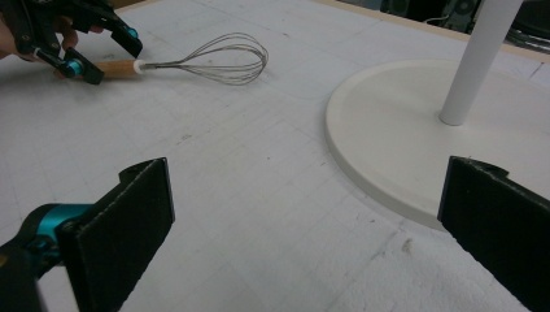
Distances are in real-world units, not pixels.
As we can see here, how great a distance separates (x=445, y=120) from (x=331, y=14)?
295mm

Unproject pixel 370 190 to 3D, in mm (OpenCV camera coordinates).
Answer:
(67, 24, 199)

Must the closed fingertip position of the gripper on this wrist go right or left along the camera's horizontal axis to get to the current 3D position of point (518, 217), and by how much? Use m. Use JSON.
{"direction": "right", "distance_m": 0.050}

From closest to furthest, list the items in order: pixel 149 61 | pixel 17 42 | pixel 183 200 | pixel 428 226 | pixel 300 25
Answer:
pixel 428 226, pixel 183 200, pixel 17 42, pixel 149 61, pixel 300 25

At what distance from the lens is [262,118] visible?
27.3 centimetres

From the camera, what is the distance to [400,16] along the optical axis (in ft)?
5.032

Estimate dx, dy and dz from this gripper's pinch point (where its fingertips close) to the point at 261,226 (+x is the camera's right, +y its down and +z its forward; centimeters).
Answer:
(-1.8, 4.2, 7.9)

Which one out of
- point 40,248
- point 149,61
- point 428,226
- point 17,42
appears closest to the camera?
point 40,248

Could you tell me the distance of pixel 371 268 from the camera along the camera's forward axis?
16.6 cm

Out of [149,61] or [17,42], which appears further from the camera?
[149,61]

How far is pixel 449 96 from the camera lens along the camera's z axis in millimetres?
222

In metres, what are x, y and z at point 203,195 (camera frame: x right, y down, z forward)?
(-0.054, 0.030, 0.213)

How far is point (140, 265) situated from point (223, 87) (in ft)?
0.876

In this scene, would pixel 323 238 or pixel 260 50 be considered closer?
pixel 323 238

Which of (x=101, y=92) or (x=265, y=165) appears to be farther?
(x=101, y=92)

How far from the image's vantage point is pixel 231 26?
442 millimetres

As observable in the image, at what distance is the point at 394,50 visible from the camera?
349mm

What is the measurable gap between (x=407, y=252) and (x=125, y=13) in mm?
598

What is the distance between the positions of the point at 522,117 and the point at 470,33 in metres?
1.671

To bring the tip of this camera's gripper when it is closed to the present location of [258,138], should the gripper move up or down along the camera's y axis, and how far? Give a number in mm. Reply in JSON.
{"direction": "up", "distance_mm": 22}

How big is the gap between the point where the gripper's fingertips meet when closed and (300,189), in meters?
0.100

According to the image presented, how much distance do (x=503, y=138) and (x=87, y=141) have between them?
36.0cm

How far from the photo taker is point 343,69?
1.068 ft

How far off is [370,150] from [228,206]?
115 mm

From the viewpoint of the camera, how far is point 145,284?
16.9 cm

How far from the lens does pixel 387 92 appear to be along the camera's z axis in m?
0.267

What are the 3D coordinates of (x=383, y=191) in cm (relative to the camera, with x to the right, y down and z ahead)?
(7.4, 2.4, 19.1)
